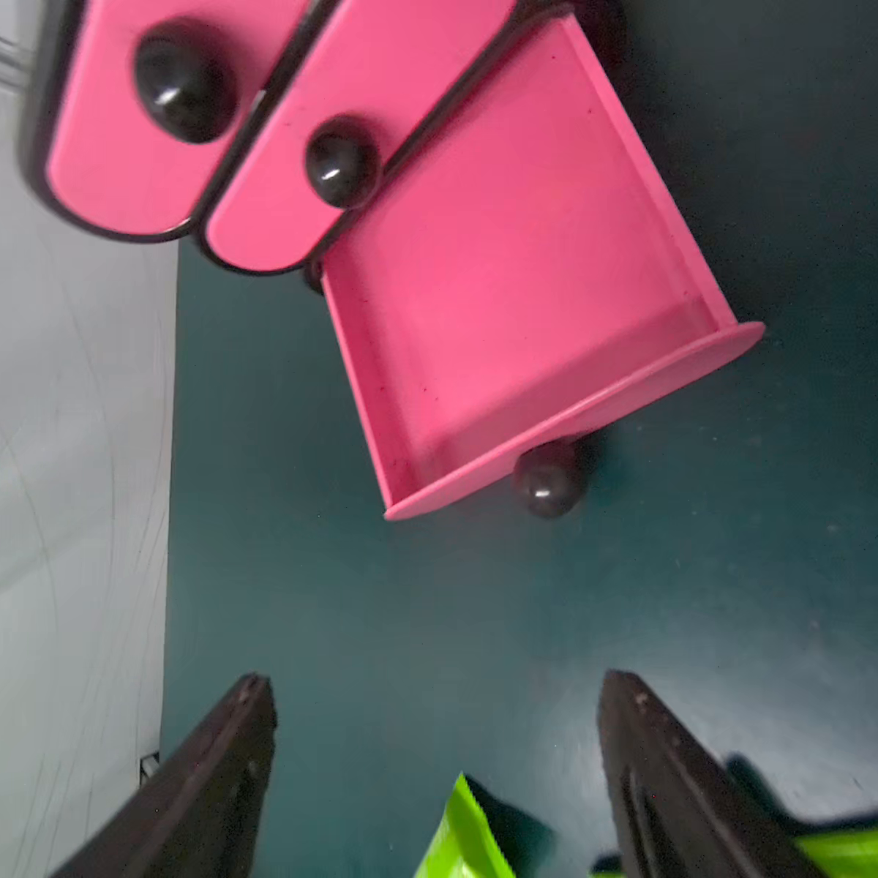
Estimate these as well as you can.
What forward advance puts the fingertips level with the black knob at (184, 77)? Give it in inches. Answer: 4.1 in forward.
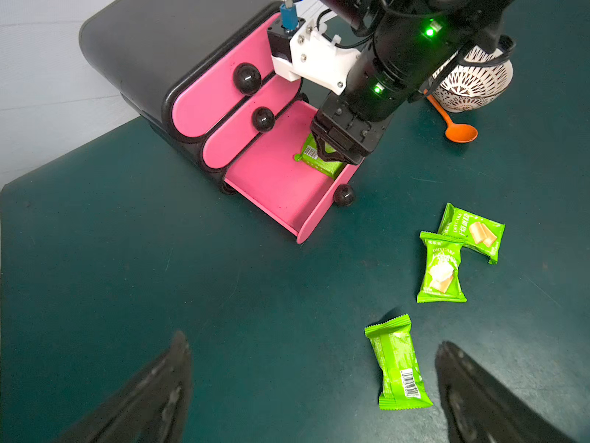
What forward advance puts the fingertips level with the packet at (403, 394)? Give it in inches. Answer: 3.4 in forward.
